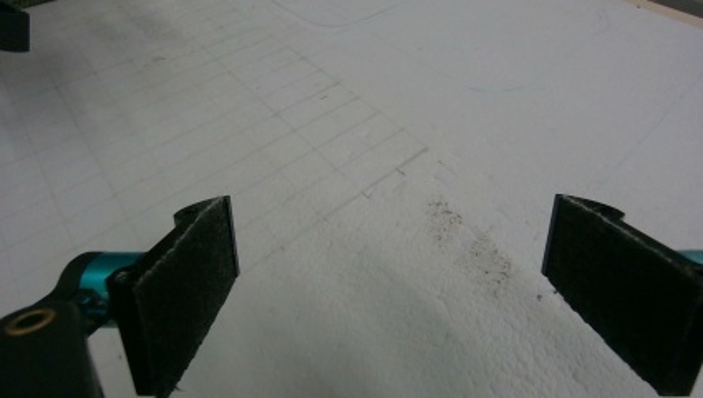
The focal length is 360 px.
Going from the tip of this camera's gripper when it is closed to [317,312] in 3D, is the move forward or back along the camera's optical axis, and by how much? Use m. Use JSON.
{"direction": "forward", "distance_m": 0.029}

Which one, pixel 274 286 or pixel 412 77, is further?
pixel 412 77

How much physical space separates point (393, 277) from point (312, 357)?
1.77 inches

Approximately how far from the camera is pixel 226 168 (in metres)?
0.188

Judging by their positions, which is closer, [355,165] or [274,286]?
[274,286]

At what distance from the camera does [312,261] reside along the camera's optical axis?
0.509ft

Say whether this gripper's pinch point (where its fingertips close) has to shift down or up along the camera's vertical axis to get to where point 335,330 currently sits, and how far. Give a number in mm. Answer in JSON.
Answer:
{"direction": "down", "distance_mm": 44}

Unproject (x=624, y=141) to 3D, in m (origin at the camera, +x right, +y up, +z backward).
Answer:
(0.154, 0.032, -0.201)

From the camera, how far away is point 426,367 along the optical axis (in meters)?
0.129

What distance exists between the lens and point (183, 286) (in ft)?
0.236

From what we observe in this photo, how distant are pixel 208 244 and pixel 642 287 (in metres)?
0.091

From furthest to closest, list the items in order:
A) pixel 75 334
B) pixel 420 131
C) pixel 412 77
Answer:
1. pixel 412 77
2. pixel 420 131
3. pixel 75 334

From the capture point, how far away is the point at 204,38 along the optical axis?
0.885 feet

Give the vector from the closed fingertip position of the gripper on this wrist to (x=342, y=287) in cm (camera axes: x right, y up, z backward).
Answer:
(-1.2, -3.0, -3.5)

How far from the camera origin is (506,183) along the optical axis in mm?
183

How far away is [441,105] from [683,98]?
153 millimetres

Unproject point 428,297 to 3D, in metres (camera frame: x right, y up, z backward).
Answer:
(0.031, -0.040, -0.145)

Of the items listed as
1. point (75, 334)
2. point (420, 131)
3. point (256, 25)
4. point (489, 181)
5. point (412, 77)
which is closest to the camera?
point (75, 334)

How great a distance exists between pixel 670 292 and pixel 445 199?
4.47 inches

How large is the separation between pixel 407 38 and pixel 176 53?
16.8 cm

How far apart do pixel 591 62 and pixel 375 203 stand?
0.200m

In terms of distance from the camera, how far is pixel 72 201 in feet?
0.574

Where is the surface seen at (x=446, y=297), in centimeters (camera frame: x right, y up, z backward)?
(3.9, -4.0, -14.5)

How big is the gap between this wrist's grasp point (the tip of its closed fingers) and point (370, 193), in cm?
6.7

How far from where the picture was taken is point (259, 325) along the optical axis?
138 mm

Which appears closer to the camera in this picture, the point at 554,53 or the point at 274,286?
the point at 274,286

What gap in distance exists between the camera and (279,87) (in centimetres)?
23.2
